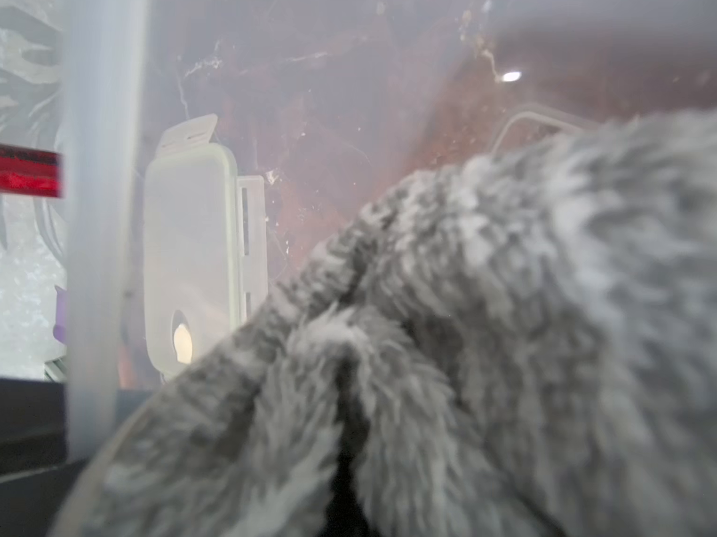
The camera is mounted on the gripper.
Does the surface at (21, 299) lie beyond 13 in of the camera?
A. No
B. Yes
B
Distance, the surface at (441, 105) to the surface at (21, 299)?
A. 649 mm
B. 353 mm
A
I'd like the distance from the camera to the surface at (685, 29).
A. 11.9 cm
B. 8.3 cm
A
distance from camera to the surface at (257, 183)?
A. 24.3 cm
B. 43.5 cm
A
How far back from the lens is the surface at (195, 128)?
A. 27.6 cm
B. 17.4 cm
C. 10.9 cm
A
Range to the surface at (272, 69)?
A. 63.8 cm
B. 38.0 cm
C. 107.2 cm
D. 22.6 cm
D
